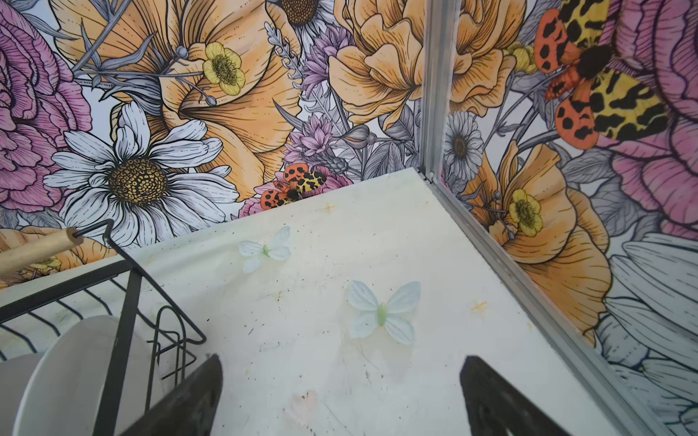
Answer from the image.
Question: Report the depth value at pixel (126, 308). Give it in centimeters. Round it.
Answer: Roughly 22 cm from the viewpoint.

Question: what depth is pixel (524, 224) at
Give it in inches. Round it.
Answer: Depth: 14 in.

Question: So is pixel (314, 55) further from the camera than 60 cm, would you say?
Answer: No.

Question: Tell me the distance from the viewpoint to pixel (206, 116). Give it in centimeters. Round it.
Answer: Pixel (206, 116) sits about 41 cm away.

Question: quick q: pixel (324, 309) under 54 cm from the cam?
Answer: Yes.

